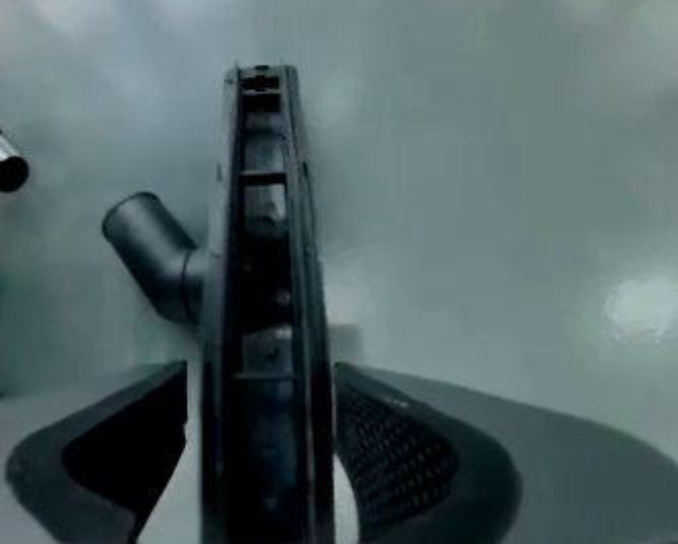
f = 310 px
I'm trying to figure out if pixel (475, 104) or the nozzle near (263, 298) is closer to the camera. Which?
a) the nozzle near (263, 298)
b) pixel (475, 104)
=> a) the nozzle near (263, 298)
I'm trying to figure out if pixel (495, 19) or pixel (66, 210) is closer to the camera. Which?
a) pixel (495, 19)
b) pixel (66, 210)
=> b) pixel (66, 210)
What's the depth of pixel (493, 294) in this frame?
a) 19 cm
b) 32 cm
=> a) 19 cm
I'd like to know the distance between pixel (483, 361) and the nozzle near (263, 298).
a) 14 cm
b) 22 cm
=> a) 14 cm
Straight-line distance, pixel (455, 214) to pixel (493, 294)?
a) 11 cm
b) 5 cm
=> b) 5 cm
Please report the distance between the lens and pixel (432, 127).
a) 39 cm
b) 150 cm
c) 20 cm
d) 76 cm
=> c) 20 cm
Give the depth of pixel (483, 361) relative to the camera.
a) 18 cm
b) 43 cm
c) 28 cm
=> a) 18 cm
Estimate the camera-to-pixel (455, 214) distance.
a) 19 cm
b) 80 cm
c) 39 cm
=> a) 19 cm
